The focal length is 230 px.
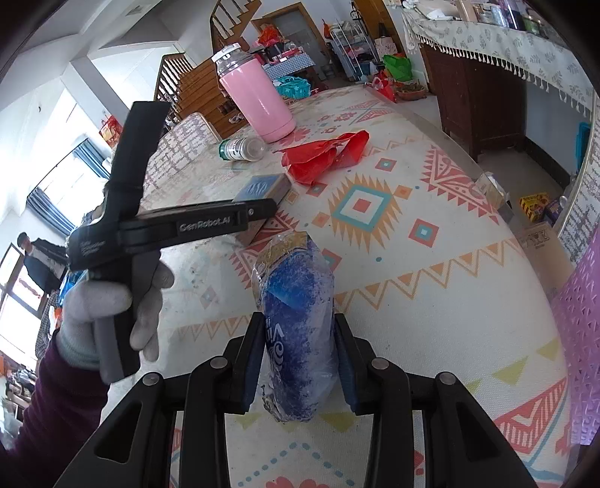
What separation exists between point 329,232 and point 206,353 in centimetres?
13.8

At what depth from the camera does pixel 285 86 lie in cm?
184.4

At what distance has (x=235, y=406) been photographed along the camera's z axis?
0.205 ft

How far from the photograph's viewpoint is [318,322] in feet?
0.308

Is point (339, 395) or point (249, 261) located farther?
point (249, 261)

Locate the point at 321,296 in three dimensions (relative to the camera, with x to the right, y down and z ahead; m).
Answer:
(0.011, 0.016, 0.099)

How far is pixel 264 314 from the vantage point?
0.108 m

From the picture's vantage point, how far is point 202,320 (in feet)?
0.615

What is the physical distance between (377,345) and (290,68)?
2.877 metres

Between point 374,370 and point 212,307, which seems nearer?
point 374,370

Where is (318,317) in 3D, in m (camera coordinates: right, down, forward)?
(0.009, 0.025, 0.095)

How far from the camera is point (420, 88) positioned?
1.723m

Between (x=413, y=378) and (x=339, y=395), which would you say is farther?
(x=339, y=395)

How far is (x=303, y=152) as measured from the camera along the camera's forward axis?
230 millimetres

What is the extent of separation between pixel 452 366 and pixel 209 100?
3.994 m

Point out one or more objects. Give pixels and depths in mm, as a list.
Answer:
- crumpled blue plastic wrapper [298, 322]: 94 mm

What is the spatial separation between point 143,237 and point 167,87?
4658 millimetres

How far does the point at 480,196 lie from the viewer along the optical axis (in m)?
0.128
